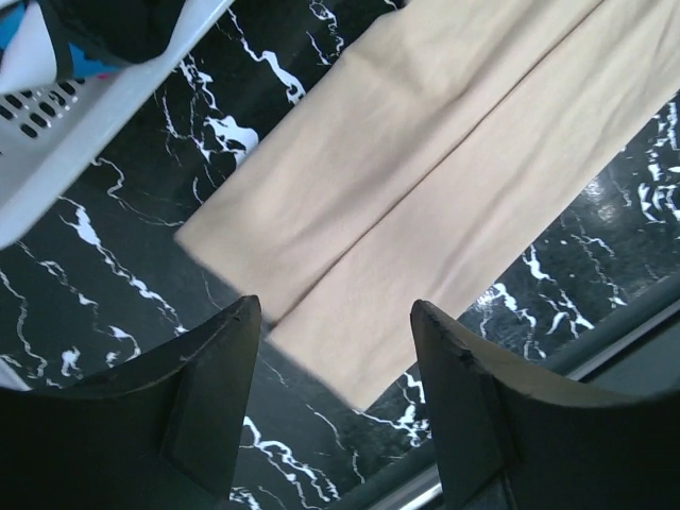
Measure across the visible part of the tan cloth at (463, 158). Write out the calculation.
Actual size ≈ 20.0 cm
Opposite edges: (350, 49), (539, 232)
Size in pixels = √((539 − 350)² + (232 − 49)²) = 263 px
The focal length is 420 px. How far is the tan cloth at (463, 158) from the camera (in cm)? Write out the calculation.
Depth = focal length × actual size / size in pixels = 420 × 20.0 / 263 = 31.9 cm
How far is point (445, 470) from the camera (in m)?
0.109
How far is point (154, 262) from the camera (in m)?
0.303
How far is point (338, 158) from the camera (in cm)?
30.3
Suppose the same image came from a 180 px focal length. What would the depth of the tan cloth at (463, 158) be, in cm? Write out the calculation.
Depth = focal length × actual size / size in pixels = 180 × 20.0 / 263 = 13.7 cm
